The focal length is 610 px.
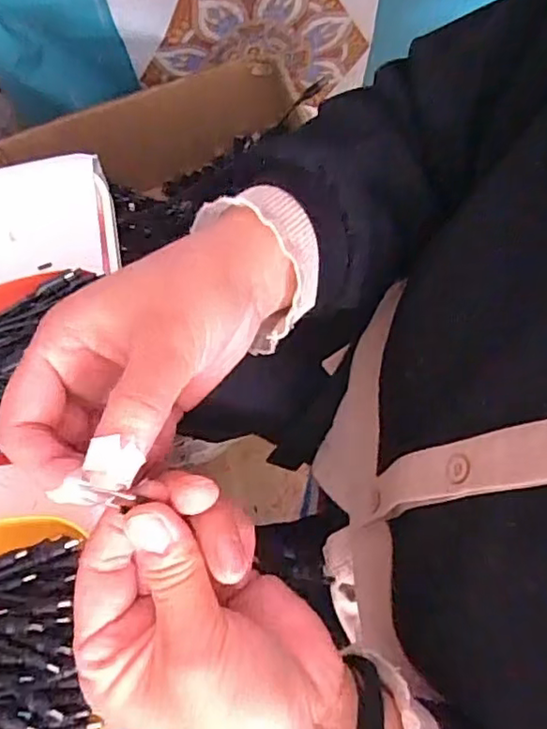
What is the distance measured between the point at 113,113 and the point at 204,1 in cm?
20.8

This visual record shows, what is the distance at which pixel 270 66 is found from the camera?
0.78 meters

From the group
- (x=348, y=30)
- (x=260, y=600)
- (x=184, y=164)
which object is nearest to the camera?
(x=260, y=600)

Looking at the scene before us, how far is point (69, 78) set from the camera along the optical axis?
0.74 meters

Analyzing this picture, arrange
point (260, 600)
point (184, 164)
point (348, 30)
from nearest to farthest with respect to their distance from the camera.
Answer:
point (260, 600)
point (348, 30)
point (184, 164)

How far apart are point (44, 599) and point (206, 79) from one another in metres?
0.66

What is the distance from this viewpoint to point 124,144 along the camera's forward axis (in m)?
0.84

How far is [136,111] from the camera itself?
80.3 cm

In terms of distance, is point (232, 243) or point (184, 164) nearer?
point (232, 243)

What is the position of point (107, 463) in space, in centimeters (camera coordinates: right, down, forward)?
(-5.6, 3.2, 20.8)

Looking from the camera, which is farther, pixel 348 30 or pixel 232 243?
pixel 348 30

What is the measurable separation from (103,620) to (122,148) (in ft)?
2.49

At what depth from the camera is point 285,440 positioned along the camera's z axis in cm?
58.2

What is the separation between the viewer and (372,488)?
0.37 m

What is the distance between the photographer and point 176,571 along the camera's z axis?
22.1 cm

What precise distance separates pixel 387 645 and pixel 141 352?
218 millimetres

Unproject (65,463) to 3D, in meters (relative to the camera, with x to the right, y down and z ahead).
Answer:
(-0.074, 0.033, 0.219)

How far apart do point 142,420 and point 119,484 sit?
23 mm

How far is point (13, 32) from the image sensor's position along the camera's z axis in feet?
2.14

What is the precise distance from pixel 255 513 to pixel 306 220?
0.69 meters

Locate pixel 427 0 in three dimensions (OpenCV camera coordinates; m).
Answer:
(0.194, -0.466, 0.743)

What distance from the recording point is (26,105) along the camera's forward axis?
0.78m
